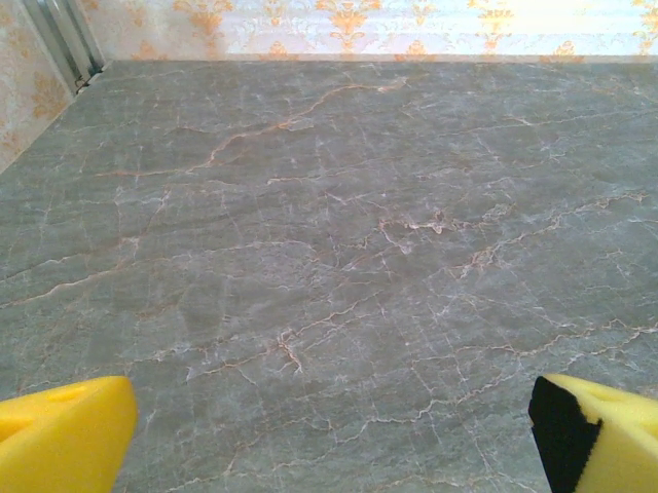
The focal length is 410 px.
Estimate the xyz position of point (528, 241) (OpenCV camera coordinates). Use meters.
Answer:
(0.113, -0.003, 0.222)

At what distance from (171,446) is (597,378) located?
0.583 feet

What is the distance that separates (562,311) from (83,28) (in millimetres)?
501

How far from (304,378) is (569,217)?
178 millimetres

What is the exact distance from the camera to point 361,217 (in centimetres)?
24.0

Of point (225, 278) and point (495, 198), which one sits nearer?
point (225, 278)

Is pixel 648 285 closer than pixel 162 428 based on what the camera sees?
No

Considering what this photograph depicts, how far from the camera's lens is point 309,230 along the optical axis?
0.234m

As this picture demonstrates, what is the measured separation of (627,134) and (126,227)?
1.134 feet

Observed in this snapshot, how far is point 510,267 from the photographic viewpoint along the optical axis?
211mm

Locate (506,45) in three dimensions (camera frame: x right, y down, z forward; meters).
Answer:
(0.179, -0.199, 0.394)

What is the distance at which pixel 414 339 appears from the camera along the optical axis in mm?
185

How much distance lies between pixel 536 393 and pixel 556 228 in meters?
0.166

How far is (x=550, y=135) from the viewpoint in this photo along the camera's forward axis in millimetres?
289

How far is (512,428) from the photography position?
6.19 inches

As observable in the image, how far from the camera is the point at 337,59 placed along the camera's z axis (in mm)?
402

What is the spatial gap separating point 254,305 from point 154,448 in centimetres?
7.4

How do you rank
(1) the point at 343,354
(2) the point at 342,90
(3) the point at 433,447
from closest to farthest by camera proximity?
1. (3) the point at 433,447
2. (1) the point at 343,354
3. (2) the point at 342,90

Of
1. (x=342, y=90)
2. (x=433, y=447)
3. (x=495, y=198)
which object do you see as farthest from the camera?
(x=342, y=90)

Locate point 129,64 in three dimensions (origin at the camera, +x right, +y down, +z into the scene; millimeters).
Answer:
(-193, -182, 398)

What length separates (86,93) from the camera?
359 millimetres

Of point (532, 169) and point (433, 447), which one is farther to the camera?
point (532, 169)

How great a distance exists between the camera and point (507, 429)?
0.157 metres
